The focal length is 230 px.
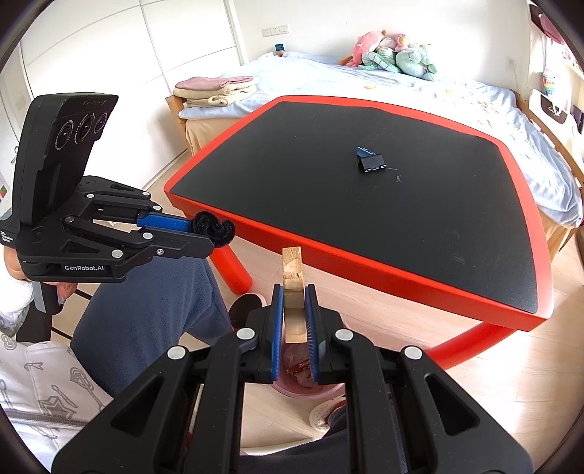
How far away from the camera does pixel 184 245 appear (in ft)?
0.453

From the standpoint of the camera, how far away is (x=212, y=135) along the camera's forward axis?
0.963 meters

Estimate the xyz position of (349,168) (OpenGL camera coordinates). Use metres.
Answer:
(0.093, 0.109, -0.344)

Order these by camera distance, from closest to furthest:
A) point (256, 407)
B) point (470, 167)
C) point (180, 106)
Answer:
point (470, 167) → point (256, 407) → point (180, 106)

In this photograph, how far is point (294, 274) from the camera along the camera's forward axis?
0.132 metres

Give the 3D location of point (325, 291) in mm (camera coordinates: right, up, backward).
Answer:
(110, -180, -717)

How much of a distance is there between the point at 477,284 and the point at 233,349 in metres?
0.263

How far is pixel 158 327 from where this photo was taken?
0.246 meters

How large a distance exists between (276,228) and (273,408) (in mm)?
550

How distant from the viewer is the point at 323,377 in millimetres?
66

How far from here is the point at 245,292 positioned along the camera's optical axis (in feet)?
2.461

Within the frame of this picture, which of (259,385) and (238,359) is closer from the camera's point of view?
(238,359)

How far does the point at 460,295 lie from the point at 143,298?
1.254ft

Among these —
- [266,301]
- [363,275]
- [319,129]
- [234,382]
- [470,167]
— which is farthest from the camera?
[266,301]

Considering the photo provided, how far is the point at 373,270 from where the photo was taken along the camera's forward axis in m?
0.235

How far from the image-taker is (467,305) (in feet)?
0.630

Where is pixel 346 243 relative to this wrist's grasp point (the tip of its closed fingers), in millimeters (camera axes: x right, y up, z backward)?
(62, 29, -129)

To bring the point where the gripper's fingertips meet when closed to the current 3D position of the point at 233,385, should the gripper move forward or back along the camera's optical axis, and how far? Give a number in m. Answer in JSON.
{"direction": "back", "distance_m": 0.075}

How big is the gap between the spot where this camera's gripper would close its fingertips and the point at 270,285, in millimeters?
648

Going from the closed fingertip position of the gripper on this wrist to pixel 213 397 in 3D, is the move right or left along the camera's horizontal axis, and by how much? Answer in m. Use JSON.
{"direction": "left", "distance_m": 0.023}

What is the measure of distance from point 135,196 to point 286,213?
193 mm

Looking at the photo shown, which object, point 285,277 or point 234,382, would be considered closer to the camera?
point 234,382

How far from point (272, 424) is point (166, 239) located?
2.084 feet

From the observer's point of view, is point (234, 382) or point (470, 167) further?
point (470, 167)

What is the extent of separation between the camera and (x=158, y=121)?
123.9 cm

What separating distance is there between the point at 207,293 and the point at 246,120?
1.503 ft

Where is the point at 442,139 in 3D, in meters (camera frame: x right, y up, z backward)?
(0.329, 0.213, -0.378)
